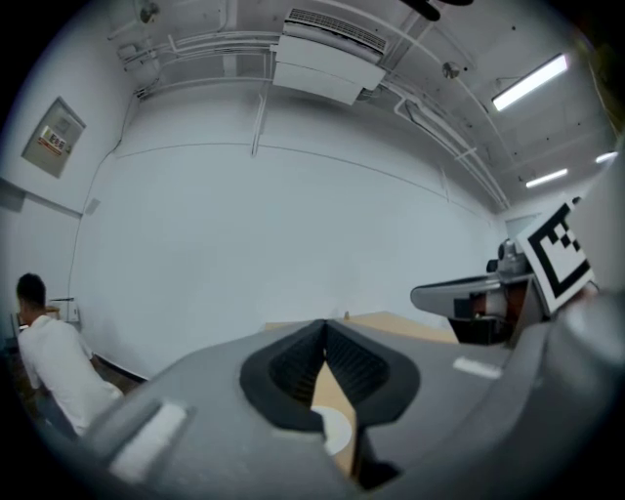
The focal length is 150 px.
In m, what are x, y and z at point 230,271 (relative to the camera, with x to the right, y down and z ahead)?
(-0.522, 0.140, 0.829)

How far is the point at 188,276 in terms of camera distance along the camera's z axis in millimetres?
743

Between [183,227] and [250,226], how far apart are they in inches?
18.06

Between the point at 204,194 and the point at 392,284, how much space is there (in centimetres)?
158.6

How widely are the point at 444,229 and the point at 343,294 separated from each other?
164.1 centimetres

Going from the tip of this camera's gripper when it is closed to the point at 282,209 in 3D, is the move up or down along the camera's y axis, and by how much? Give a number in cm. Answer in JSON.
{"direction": "up", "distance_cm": 32.3}

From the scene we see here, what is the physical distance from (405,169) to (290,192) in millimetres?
1372

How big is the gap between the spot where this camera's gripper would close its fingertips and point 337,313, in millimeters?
986

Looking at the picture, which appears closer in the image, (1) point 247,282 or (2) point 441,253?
(1) point 247,282

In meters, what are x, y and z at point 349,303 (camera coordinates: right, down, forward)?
(0.244, 0.397, 1.030)

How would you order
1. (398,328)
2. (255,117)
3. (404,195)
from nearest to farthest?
1. (398,328)
2. (255,117)
3. (404,195)

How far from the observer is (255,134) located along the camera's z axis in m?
0.915

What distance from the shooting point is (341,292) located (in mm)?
1021

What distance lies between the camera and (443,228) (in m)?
1.521

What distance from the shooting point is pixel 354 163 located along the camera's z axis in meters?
1.192

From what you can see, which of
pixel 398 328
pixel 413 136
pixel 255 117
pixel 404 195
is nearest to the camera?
pixel 398 328

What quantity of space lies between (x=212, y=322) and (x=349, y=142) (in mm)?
1835

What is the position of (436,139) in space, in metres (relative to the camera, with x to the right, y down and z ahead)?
(1.449, -1.331, 1.226)

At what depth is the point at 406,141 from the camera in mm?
1522

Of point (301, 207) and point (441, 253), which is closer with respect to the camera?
point (301, 207)

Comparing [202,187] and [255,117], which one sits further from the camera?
[255,117]

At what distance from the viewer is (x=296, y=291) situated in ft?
3.066

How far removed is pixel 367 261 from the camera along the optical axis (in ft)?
3.649

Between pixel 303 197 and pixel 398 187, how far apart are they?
3.351ft

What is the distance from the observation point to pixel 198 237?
2.579ft

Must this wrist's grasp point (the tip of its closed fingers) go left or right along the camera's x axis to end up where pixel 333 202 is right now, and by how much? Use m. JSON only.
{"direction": "right", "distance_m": 0.126}

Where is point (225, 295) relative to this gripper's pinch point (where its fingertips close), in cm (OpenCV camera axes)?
(-56.6, 23.2, 69.3)
